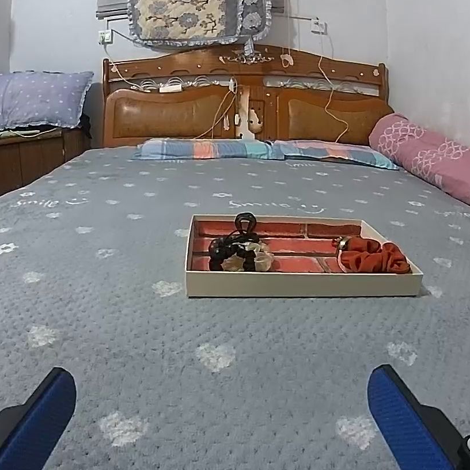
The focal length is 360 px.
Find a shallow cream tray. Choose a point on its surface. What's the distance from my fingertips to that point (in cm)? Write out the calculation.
Where the fingertips would meet: at (219, 363), depth ≈ 13.1 cm
Shallow cream tray: at (303, 285), depth ≈ 44.3 cm
Ahead = object depth − fingertip depth = 44.3 − 13.1 = 31.2 cm
Right of the fingertips ≈ 10.6 cm
Down from the fingertips ≈ -1.6 cm
Straight-line distance = √(ahead² + right² + down²) = √(31.2² + 10.6² + (-1.6)²) = 33.0 cm
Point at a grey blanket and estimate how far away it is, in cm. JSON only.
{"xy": [162, 342], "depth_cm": 36.2}
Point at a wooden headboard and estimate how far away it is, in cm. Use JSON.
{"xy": [246, 103], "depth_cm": 191.6}
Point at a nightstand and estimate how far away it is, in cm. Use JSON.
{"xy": [24, 158], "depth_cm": 173.8}
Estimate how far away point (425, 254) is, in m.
0.598
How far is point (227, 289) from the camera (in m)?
0.444
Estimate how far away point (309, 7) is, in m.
1.754
